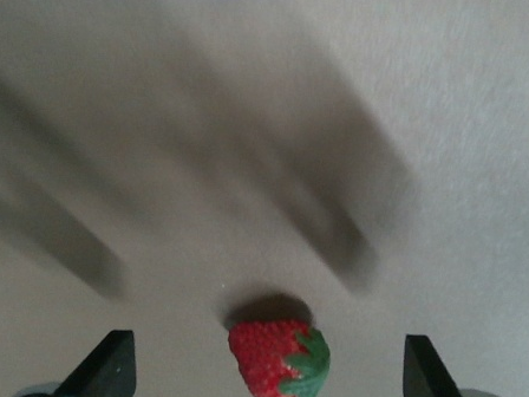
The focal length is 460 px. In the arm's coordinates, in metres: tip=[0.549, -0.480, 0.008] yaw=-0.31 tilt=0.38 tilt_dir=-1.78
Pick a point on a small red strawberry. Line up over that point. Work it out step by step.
Small red strawberry: at (283, 353)
Going straight down, the gripper lands at: (270, 360)
Gap right in the image ≈ 0.005 m
Gap up in the image ≈ 0.003 m
Image right, in the arm's axes = (cos(yaw), sin(yaw)) = (cos(-0.31), sin(-0.31)) = (0.952, -0.305)
Image up, in the arm's axes = (-sin(yaw), cos(yaw)) = (0.305, 0.952)
Move = gap right × image right + gap up × image up = 0.005 × (0.952, -0.305) + 0.003 × (0.305, 0.952) = (0.006, 0.001) m
Target = tip + move = (0.549, -0.480) + (0.006, 0.001) = (0.555, -0.479) m
Distance to move = √(0.006² + 0.001²) = 0.006 m
Already lined up (within 0.02 m)? 0.006 < 0.02, so yes
